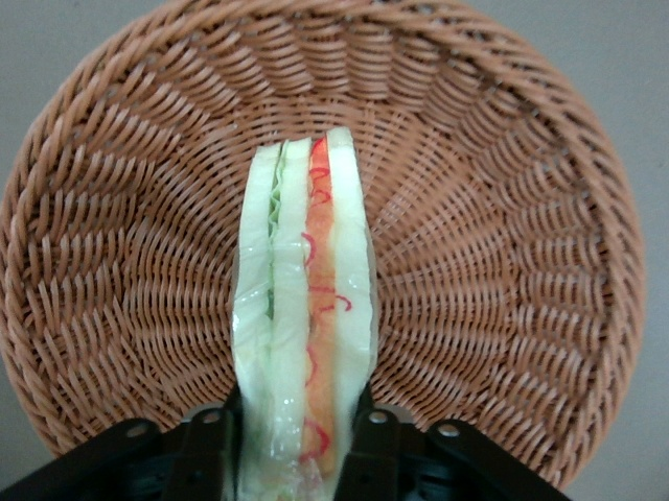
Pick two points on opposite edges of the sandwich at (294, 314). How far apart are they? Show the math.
Physical size ≈ 4.9 cm
Endpoints: (232, 314), (376, 314)
Size in the image = 376 − 232 = 144 px
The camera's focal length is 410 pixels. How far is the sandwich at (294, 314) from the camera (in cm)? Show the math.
Distance from the camera = focal length × physical size / size in the image = 410 × 4.9 / 144 = 14.0 cm
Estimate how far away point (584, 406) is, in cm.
18.8
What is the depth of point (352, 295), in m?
0.137
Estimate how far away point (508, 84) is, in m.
0.159
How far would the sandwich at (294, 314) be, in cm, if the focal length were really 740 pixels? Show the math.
Distance from the camera = focal length × physical size / size in the image = 740 × 4.9 / 144 = 25.2 cm
